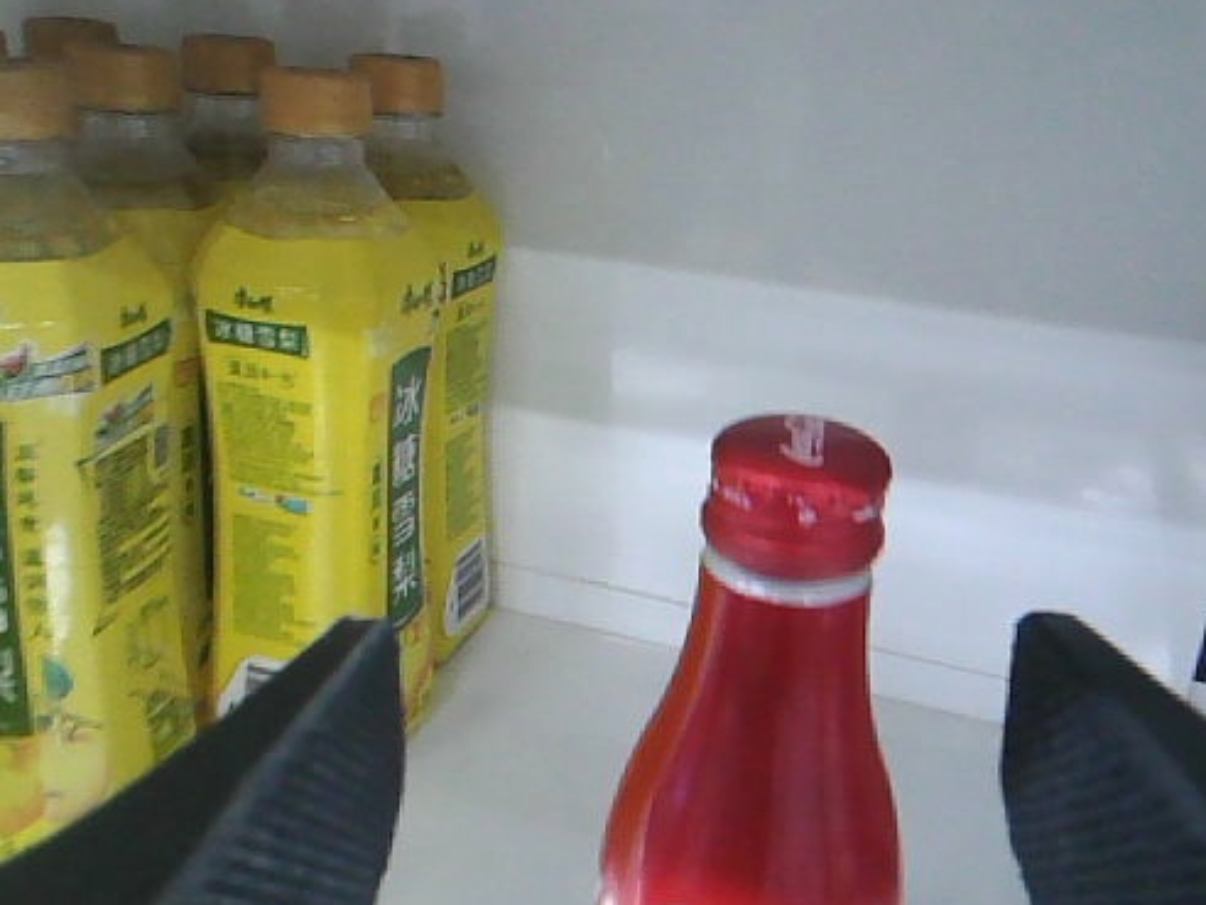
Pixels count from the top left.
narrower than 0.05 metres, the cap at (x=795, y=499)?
Yes.
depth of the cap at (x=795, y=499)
Approximately 0.175 metres.
